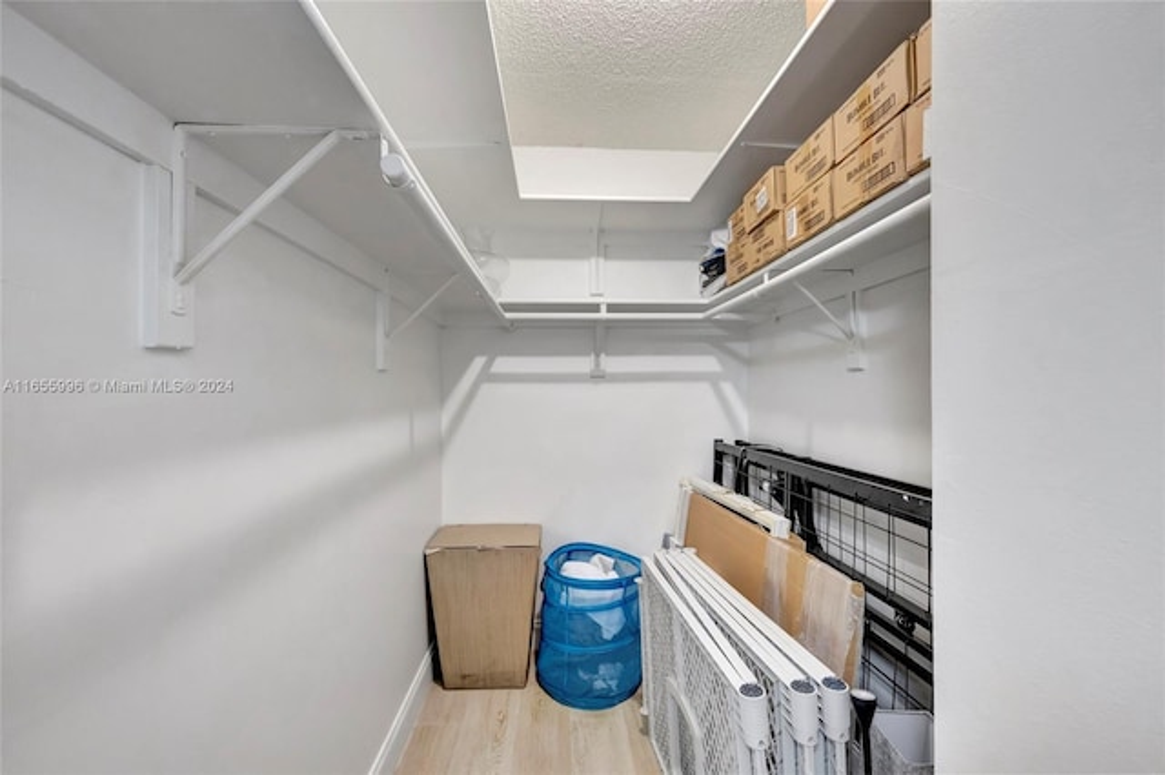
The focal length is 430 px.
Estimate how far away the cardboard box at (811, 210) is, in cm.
110.8
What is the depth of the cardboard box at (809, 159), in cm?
109.5
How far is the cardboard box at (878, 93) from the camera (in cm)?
87.4
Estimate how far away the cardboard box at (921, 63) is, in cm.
77.3
